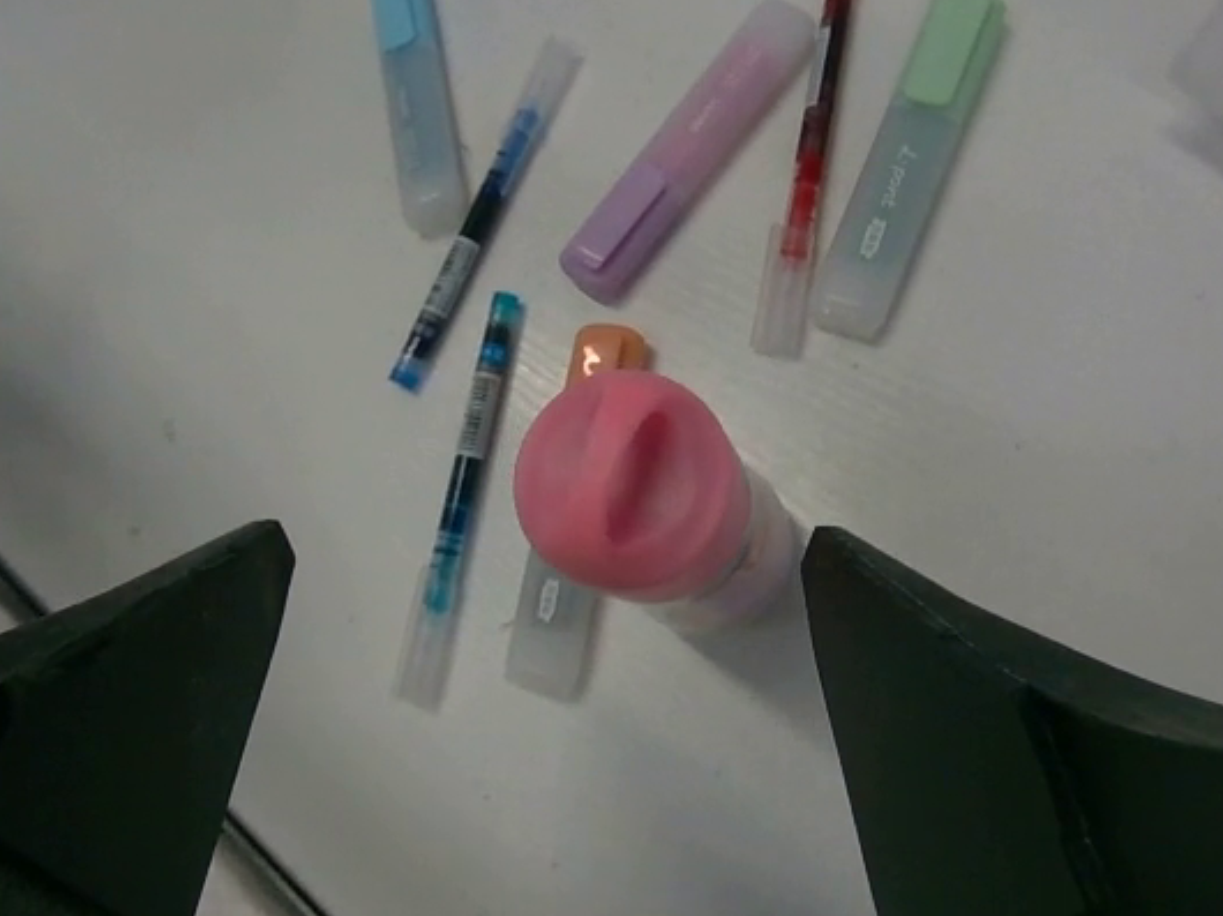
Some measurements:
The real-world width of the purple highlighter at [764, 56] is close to 0.9 in.
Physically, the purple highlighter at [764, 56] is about 4.8 in in length.
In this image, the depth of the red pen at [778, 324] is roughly 11.3 in.
